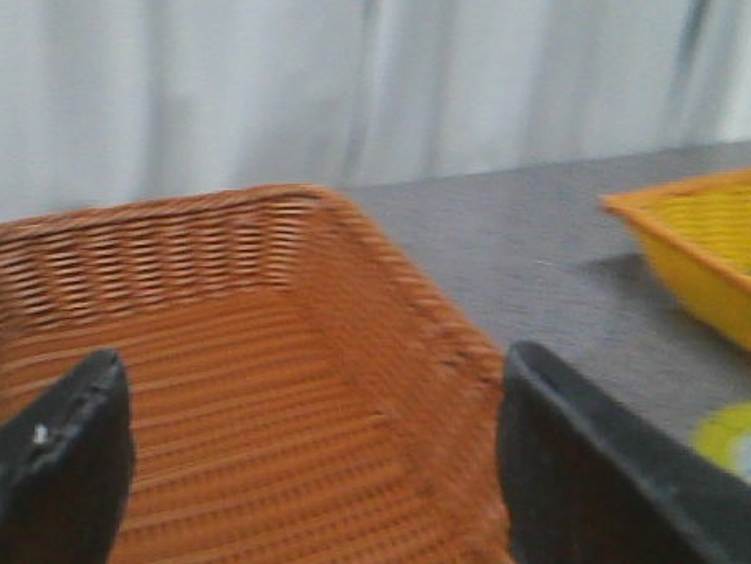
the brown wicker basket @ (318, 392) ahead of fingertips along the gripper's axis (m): 0.260
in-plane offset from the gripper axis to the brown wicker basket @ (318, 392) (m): right by 0.006, then down by 0.162
